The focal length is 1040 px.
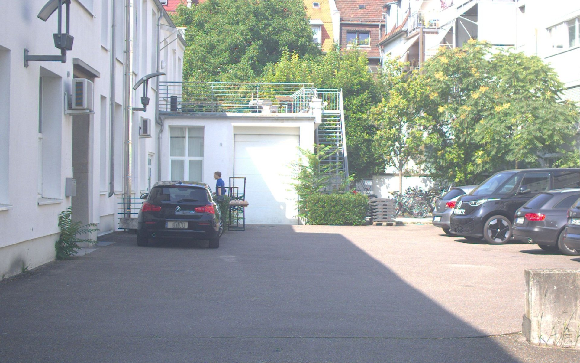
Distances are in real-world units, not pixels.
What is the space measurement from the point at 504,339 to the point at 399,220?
27.2 metres

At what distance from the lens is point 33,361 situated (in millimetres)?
8194

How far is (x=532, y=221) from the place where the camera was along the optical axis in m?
22.2

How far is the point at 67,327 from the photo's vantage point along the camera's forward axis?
31.9 feet

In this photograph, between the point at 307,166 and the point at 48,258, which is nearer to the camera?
the point at 48,258

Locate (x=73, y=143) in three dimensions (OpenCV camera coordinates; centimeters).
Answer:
(-376, -60, 1817)

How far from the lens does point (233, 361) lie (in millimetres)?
8270

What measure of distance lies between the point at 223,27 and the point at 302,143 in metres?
33.0

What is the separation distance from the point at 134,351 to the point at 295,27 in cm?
6219

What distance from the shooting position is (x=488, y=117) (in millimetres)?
44914

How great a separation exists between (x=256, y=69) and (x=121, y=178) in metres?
40.4

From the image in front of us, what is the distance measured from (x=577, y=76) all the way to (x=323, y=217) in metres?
16.9

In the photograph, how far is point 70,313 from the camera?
1077 centimetres

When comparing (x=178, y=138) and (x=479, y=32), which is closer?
(x=178, y=138)

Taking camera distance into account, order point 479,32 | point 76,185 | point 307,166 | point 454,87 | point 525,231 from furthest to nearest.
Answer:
point 479,32 > point 454,87 > point 307,166 > point 525,231 > point 76,185

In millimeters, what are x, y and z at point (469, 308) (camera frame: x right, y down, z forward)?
(2204, 1570, 12583)

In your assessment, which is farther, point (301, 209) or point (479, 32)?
point (479, 32)

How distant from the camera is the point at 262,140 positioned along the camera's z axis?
38594 millimetres

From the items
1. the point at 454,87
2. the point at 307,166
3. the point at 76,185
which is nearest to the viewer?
the point at 76,185

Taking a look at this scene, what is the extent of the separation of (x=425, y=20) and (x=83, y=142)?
4683 centimetres

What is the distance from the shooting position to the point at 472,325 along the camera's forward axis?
10615 millimetres

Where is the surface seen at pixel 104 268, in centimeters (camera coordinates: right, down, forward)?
(-292, 143, 1649)

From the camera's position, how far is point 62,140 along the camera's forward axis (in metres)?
17.7
